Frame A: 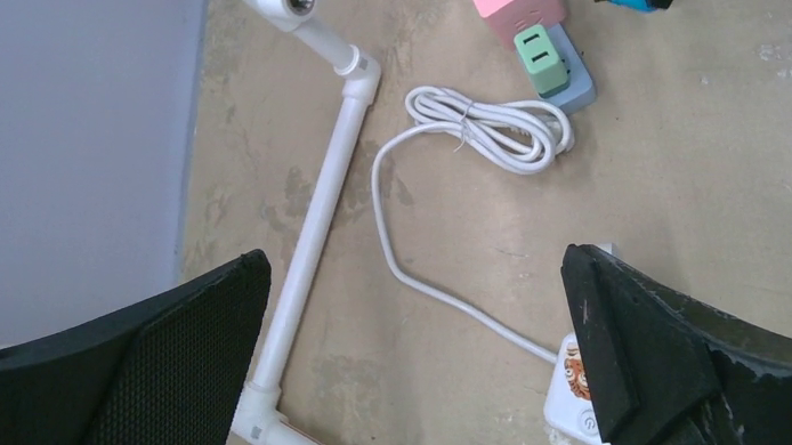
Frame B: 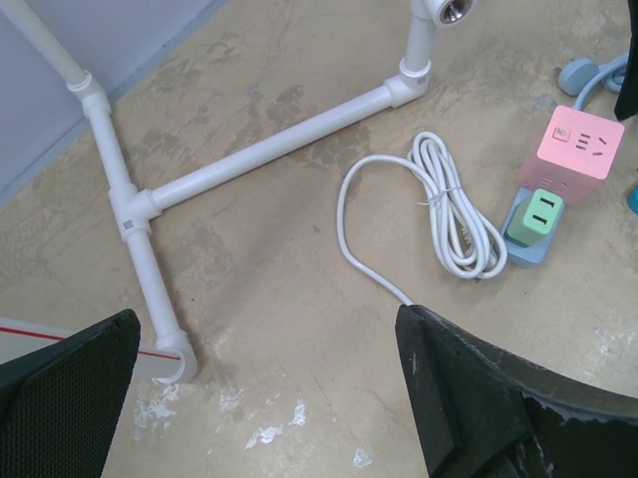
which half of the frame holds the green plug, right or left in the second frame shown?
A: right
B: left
A

